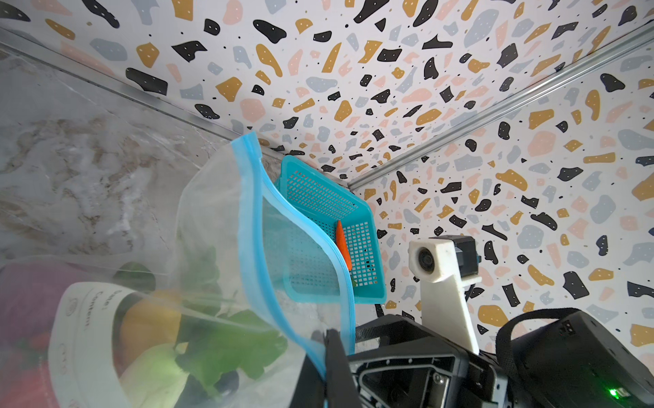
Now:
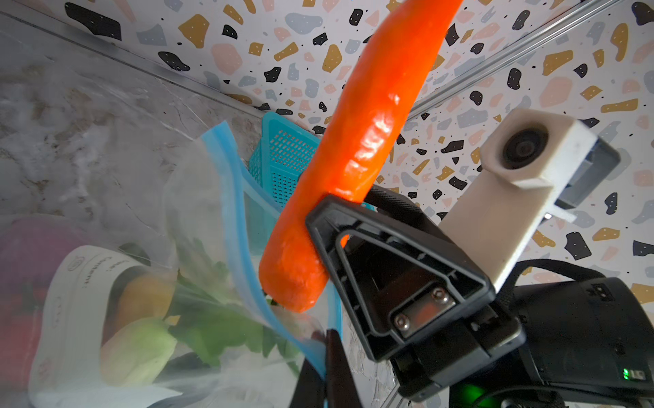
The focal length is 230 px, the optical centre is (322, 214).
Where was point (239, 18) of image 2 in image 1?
[267, 80]
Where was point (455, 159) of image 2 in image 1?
[454, 199]
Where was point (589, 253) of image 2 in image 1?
[586, 293]
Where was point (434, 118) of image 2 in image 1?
[433, 161]
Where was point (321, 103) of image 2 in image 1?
[331, 146]
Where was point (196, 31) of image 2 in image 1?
[229, 89]
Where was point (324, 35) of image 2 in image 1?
[338, 93]
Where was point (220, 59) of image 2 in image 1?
[247, 110]
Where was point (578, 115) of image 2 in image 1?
[564, 164]
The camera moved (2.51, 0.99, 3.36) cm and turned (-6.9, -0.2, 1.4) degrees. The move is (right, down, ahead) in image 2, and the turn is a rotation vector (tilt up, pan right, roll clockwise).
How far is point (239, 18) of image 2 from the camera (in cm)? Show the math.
In image 1: (267, 80)
Lens distortion: small, but non-square pixels can throw off triangulation
Depth by eye ≈ 36.8 cm
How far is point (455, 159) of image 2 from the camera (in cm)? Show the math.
In image 1: (454, 199)
Lens distortion: small
Corrected for the turn = (454, 199) rotated by (6.9, 0.2, -1.4) degrees = (456, 167)
Parallax in y = 167 − 159 = 8 px, too small to triangulate
Depth by eye ≈ 66.2 cm
